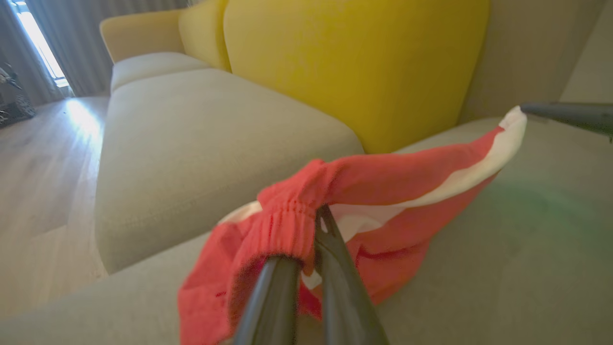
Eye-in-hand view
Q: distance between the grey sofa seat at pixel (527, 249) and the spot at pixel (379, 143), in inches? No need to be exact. Close to 16 inches.
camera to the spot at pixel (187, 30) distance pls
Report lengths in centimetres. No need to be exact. I'd estimate 180 centimetres.
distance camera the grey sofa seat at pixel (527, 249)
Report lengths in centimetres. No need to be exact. 21 centimetres or so.
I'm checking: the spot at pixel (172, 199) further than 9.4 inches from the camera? yes
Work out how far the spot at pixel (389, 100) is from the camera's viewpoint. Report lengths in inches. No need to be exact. It's roughly 20 inches from the lens.
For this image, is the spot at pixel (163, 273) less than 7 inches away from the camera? no
